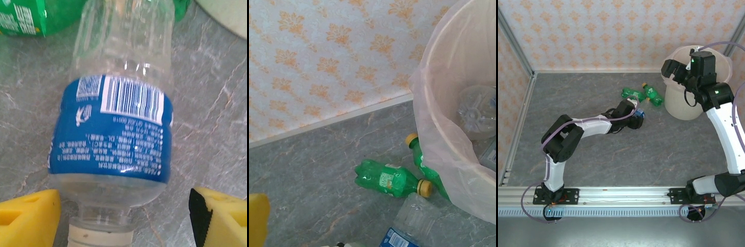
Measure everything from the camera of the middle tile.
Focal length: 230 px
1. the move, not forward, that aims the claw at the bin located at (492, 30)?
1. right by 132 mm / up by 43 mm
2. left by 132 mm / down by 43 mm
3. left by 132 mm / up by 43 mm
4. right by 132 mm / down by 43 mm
1
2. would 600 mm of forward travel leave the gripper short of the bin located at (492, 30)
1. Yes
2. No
2
